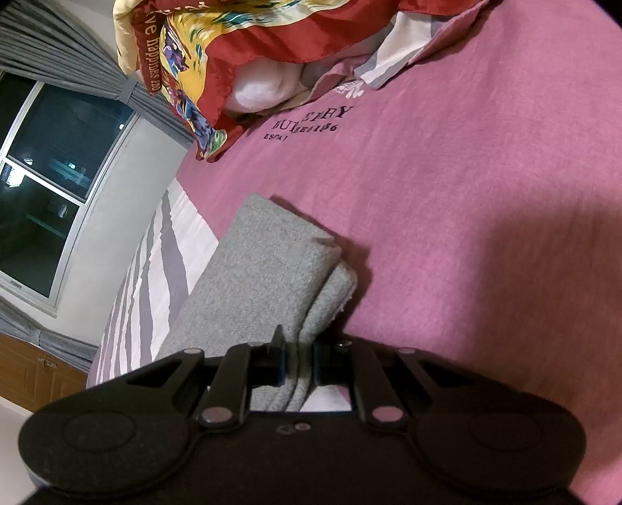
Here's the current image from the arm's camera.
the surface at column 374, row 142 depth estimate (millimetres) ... 174
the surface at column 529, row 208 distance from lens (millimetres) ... 84
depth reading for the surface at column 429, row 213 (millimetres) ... 121
